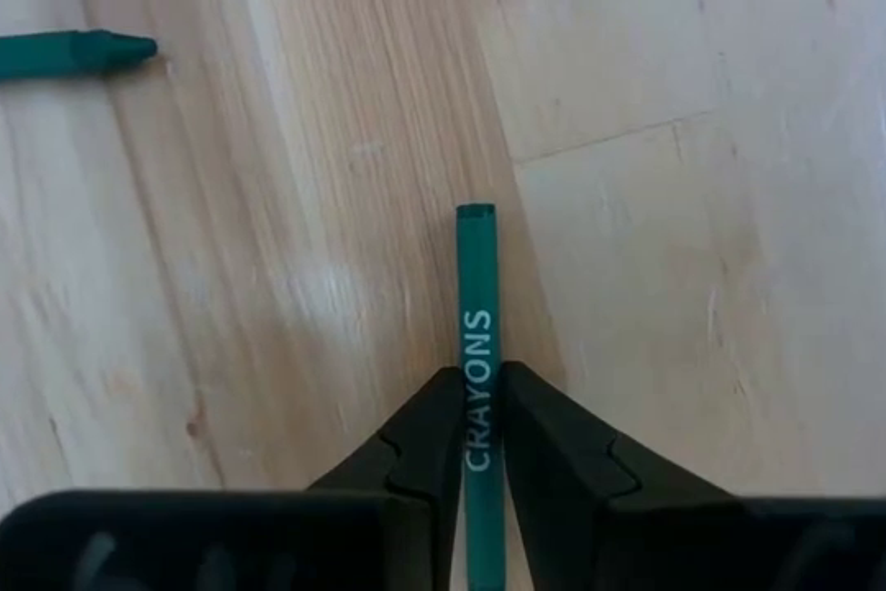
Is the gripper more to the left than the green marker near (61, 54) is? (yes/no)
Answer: No
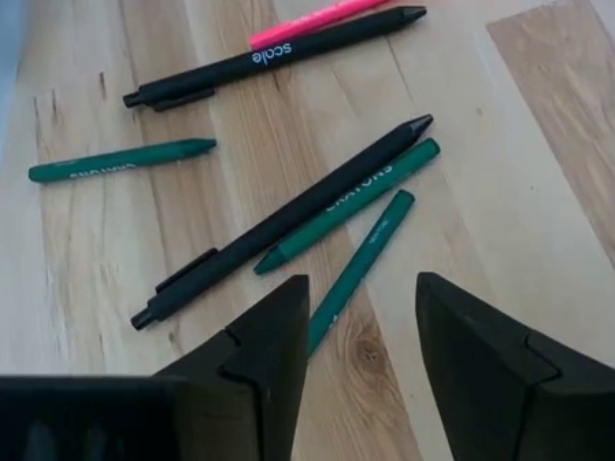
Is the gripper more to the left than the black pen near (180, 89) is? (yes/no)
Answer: No
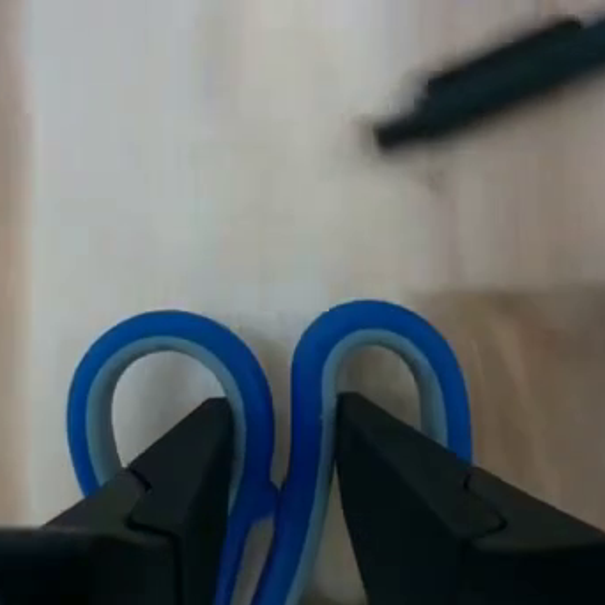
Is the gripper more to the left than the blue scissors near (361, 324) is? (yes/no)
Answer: Yes
